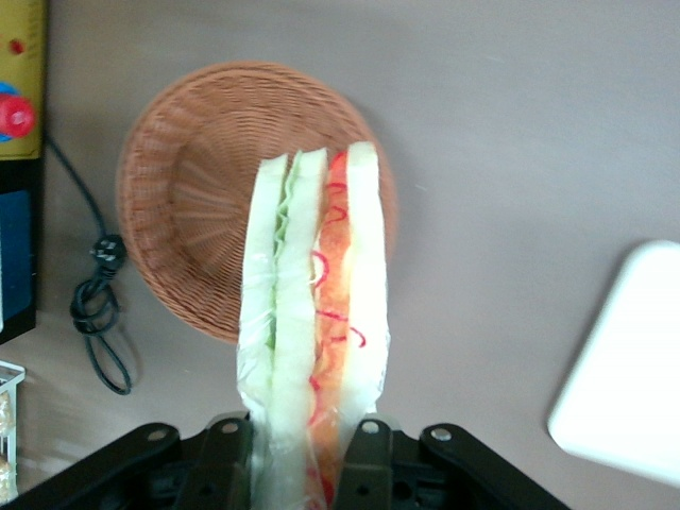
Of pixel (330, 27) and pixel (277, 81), pixel (277, 81) is higher.
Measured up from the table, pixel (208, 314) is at 4 cm.
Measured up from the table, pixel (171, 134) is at 3 cm.
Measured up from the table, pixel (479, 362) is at 0 cm.
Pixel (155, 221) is 3 cm above the table.
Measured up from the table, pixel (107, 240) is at 2 cm.
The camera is 45 cm above the table.
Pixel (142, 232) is 4 cm above the table.
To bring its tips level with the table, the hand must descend 31 cm.
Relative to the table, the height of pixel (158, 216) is 3 cm.
